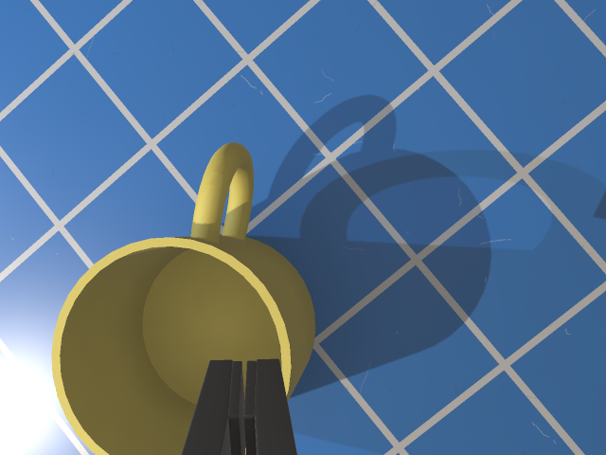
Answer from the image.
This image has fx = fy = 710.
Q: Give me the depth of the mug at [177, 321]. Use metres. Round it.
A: 0.32
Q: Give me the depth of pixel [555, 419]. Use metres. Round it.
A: 0.30
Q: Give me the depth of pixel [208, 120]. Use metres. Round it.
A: 0.32
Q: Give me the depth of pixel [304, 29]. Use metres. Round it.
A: 0.31
